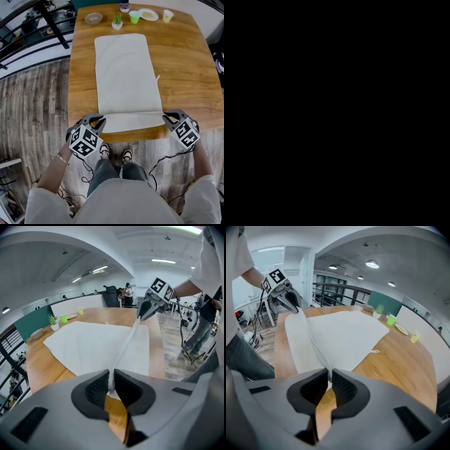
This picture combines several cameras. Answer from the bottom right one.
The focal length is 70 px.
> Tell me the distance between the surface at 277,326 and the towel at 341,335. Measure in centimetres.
30.7 cm or so.
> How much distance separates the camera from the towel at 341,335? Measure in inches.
The depth is 10.4 in.
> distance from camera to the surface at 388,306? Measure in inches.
Approximately 26.0 in.
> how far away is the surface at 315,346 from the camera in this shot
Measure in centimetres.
I'd say 19.7 cm.
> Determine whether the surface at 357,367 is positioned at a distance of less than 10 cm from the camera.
nope
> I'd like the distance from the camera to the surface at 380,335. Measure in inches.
Around 12.8 in.
